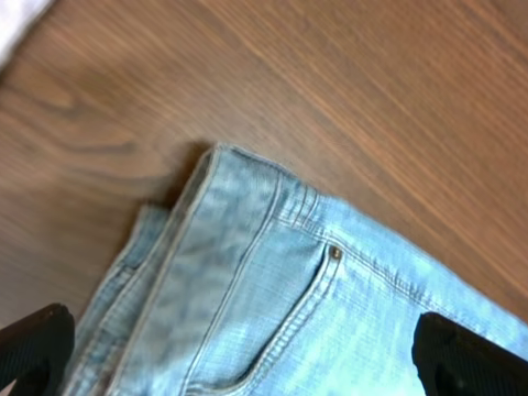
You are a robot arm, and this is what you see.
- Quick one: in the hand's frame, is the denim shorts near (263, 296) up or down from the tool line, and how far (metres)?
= 0.070 down
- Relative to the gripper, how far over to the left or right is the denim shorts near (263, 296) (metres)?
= 0.010 right
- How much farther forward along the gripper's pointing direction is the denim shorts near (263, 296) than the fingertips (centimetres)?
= 9.1
